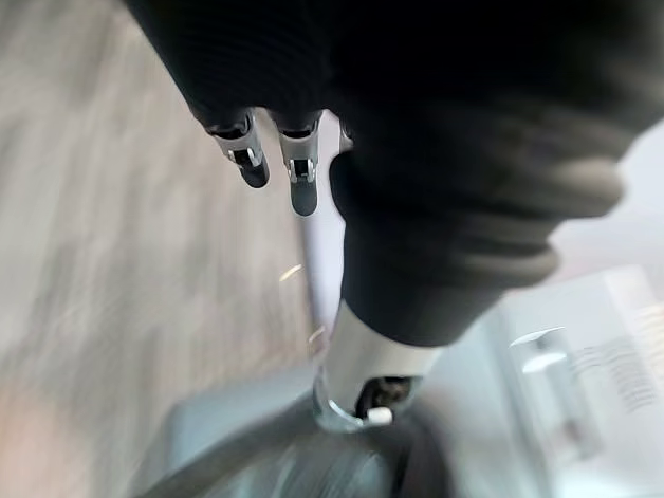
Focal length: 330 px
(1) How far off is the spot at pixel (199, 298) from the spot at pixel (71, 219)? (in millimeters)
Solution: Approx. 281 millimeters.
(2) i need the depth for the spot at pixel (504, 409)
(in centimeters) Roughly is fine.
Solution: Approx. 33 centimeters.
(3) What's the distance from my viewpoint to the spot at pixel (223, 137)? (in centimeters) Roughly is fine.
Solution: Approx. 13 centimeters.
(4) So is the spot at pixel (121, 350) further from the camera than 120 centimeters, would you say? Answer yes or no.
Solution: No.
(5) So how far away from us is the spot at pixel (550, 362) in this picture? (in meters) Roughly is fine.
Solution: Approx. 0.33 meters.
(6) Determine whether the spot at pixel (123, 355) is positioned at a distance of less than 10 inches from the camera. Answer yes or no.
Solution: No.
